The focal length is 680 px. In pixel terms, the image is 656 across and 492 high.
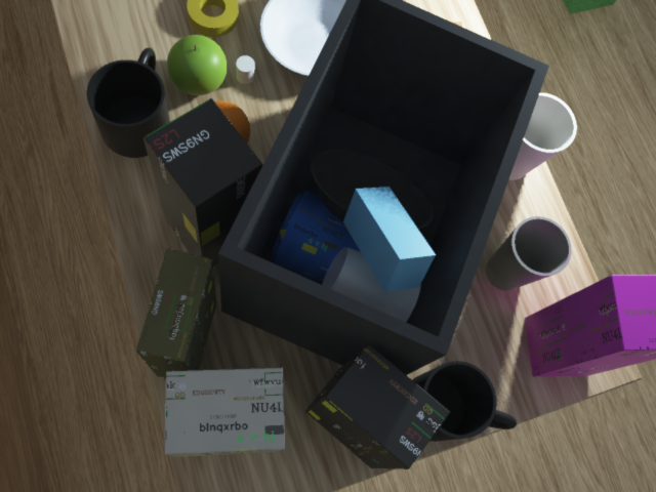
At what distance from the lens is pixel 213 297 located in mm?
692

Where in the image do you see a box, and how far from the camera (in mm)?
(178, 314), 569 mm

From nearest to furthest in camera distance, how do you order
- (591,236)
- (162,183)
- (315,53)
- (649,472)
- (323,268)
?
(162,183) < (323,268) < (315,53) < (649,472) < (591,236)

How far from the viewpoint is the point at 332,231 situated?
70.0 cm

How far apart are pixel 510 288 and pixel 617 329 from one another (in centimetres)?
19.0

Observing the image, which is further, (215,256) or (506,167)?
(215,256)

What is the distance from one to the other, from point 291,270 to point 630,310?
334mm

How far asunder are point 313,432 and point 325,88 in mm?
360

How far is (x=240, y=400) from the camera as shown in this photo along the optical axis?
0.558 meters

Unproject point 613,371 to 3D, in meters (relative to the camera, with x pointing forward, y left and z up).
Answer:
(0.792, -0.333, -0.147)

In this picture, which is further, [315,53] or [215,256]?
[315,53]

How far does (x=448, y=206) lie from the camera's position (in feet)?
2.628

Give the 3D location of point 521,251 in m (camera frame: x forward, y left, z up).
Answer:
(0.795, -0.226, -0.007)

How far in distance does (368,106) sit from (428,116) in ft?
0.250

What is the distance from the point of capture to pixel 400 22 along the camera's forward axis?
0.655m

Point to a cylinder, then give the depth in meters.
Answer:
(245,70), 0.814 meters

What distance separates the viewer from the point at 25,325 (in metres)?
1.548

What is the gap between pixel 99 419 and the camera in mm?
1509

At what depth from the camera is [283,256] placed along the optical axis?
71.2 cm
